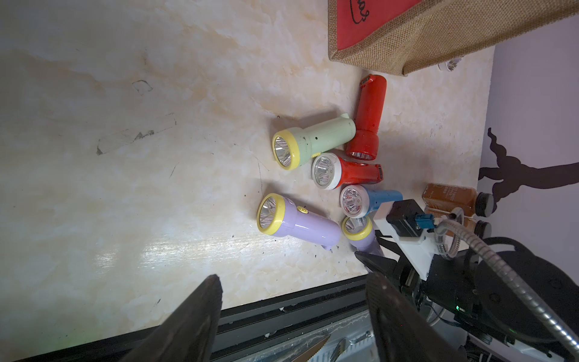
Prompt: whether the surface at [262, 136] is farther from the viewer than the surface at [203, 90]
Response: Yes

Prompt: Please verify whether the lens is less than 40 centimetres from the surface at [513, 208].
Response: No

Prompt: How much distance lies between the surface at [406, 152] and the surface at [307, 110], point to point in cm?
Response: 25.1

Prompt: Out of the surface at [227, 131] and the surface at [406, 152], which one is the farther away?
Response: surface at [406, 152]

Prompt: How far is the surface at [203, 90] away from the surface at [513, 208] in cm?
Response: 86.7

